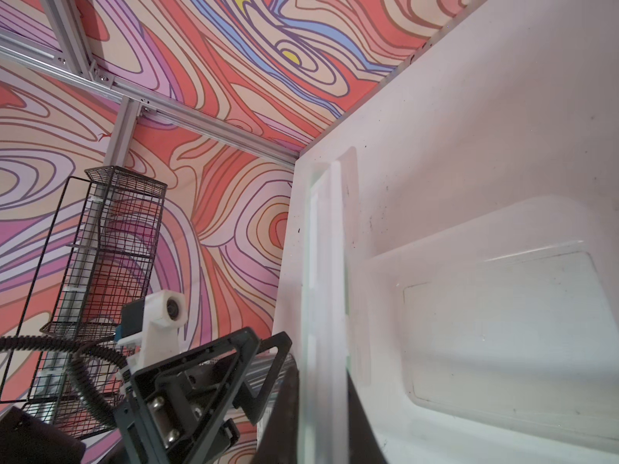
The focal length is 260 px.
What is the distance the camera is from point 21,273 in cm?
44.5

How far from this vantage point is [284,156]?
2.292 ft

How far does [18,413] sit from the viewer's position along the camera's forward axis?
0.185 meters

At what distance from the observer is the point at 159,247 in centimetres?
55.6

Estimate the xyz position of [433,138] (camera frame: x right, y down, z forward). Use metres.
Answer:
(0.146, -0.103, 0.304)

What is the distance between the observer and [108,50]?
48.0cm

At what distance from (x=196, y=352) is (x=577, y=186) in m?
0.292

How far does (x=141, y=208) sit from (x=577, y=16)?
0.647 metres

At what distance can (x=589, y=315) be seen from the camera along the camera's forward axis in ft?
0.534

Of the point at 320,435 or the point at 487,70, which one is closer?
the point at 320,435

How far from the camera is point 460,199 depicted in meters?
0.258

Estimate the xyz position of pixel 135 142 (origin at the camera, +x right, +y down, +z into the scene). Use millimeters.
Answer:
(-368, -176, 558)

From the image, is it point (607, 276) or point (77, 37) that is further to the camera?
point (77, 37)

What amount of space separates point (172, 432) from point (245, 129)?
60.2cm

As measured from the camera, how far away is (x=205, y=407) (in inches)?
7.24

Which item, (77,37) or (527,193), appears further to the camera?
(77,37)

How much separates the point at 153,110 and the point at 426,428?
0.693m

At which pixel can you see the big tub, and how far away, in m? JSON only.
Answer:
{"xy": [518, 341], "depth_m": 0.192}
